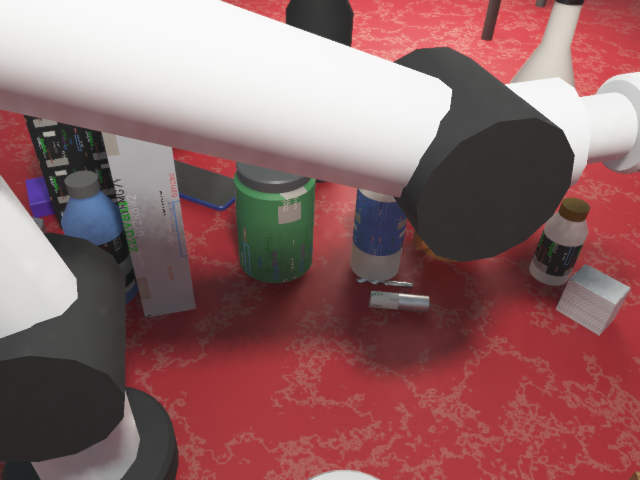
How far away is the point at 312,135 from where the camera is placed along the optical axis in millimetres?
274

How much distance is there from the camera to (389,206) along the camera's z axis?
58.4 cm

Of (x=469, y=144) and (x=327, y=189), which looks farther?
(x=327, y=189)

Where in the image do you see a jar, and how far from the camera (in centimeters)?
[274, 222], 58.1 centimeters

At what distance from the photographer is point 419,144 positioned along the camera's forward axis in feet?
0.98

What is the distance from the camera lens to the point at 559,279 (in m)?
0.65

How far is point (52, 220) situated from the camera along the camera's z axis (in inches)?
28.39

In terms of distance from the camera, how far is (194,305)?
60.3 cm

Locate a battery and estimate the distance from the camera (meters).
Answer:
(399, 301), 0.606 meters

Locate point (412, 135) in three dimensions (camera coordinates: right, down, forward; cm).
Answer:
(5.0, -5.6, 29.6)

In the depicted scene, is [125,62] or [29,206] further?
[29,206]

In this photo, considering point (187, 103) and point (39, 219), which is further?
point (39, 219)

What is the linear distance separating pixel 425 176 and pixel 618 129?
0.485 feet

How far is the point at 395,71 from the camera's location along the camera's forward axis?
0.30 meters

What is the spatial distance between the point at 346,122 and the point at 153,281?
0.36 m

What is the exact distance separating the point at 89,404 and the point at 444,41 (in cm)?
123.1

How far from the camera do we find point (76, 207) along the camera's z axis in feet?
1.75

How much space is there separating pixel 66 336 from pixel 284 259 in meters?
0.33

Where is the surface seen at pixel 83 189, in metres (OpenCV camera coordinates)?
(-0.225, -0.048, 0.522)
